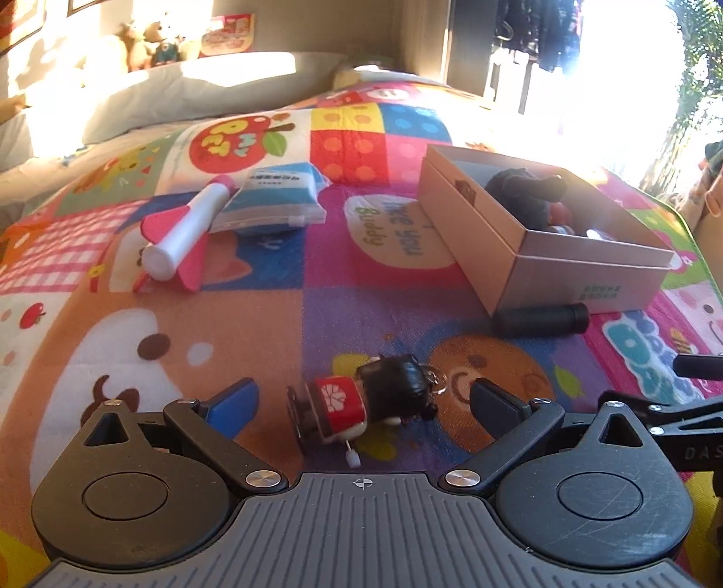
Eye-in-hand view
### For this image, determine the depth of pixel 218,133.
39.3 cm

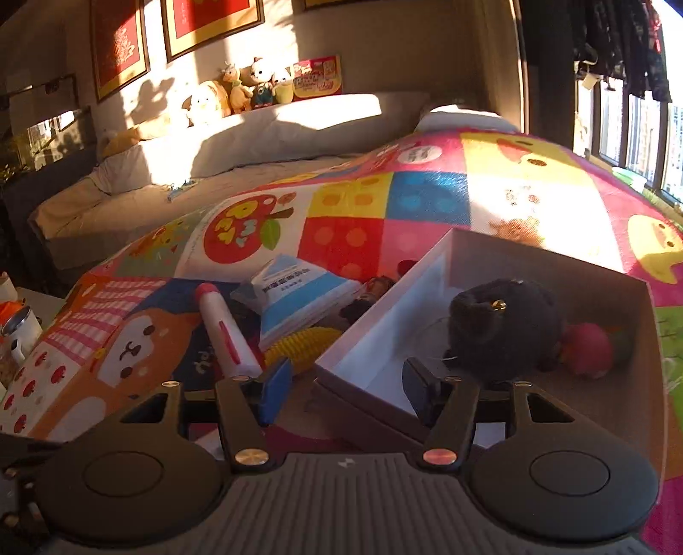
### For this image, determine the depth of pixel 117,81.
146.6 cm

